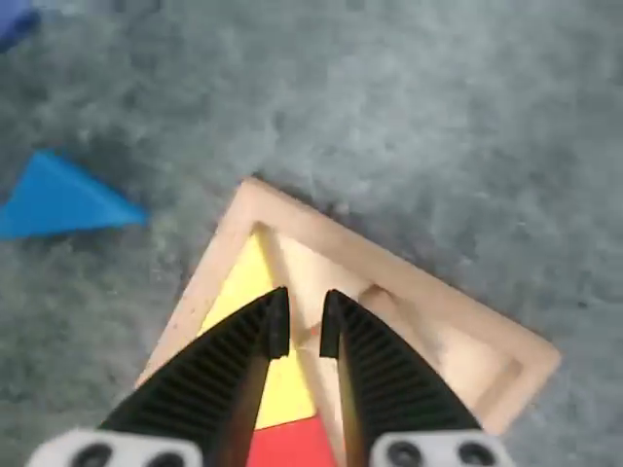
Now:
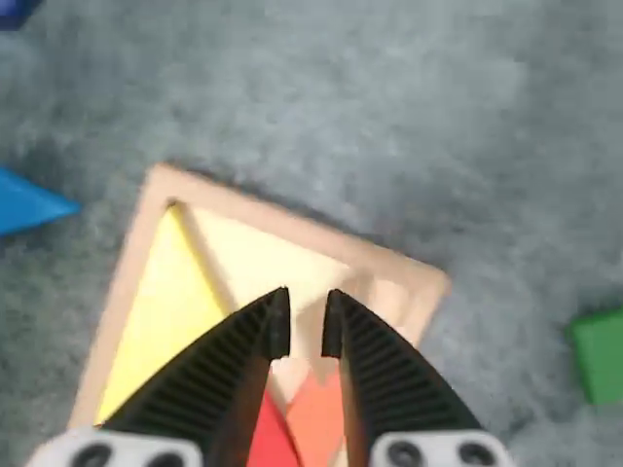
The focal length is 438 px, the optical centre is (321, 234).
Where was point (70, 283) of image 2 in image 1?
[121, 295]
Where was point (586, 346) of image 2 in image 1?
out of view
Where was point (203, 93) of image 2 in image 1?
[316, 101]
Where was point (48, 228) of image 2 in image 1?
[105, 231]
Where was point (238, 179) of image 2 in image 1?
[338, 209]
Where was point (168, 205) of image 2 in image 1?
[254, 230]
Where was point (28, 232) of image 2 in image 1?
[80, 231]
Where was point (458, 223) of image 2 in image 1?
[584, 296]
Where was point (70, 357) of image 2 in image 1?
[109, 374]
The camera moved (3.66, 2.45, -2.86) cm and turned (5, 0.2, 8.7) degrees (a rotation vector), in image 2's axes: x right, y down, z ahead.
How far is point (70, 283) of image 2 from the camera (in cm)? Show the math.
Match in image 1: (121, 295)
Lens distortion: small
Corrected for the turn = (121, 295) rotated by (-5, -0.2, -8.7) degrees = (130, 365)
Parallax in y = 365 - 283 = 82 px
Pixels from centre = 365 - 234 = 131 px
Depth = (focal length * move down - pixels from centre * move ahead) / parallax = (438 * 2.45 - 131 * (-2.86)) / 82 = (1073.1 - (-374.66)) / 82 = 1447.76 / 82 = 17.7 cm
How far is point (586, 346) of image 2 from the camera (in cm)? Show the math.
Match in image 1: out of view, so can't triangulate
Depth by eye ~ 17.9 cm
